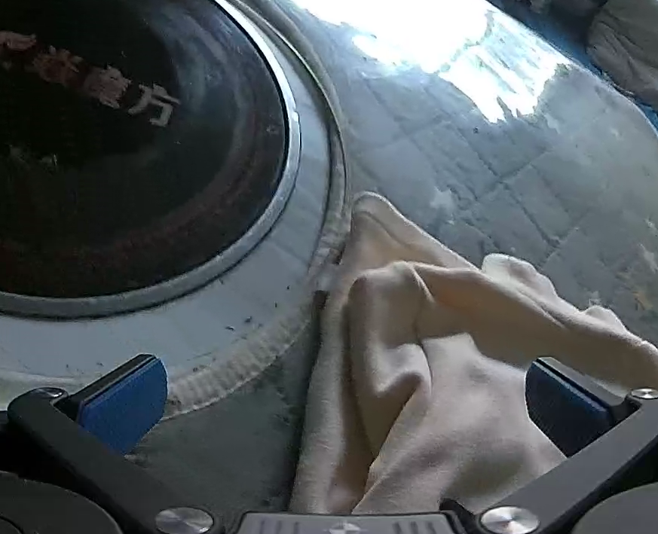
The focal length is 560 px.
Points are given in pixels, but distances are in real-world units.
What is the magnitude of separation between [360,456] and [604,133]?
0.453 meters

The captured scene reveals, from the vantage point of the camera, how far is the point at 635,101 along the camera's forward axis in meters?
1.724

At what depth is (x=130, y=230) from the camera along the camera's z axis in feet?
0.673

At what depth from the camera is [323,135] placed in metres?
0.289

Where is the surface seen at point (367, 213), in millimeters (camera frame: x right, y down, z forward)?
(17, -23, 243)

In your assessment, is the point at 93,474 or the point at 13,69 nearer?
the point at 93,474

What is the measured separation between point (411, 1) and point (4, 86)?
33.6 cm

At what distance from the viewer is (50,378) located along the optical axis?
0.528 ft

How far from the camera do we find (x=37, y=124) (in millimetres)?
203

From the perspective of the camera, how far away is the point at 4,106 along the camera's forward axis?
198 mm

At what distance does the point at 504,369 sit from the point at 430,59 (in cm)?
24.7

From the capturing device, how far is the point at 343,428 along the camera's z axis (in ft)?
0.624

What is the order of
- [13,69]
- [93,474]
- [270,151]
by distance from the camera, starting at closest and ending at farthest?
[93,474] → [13,69] → [270,151]

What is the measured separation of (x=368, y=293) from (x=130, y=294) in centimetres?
9.0

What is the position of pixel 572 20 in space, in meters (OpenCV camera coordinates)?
(0.908, -0.908, 1.800)

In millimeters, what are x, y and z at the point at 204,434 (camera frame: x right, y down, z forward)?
(-41, 56, 178)

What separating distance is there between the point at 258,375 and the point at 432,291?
0.081 meters

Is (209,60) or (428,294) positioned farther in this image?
(209,60)

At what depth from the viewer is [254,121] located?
0.878ft

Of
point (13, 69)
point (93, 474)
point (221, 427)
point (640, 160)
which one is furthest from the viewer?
point (640, 160)

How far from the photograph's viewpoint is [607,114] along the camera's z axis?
0.536m

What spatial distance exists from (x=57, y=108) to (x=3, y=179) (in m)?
0.045
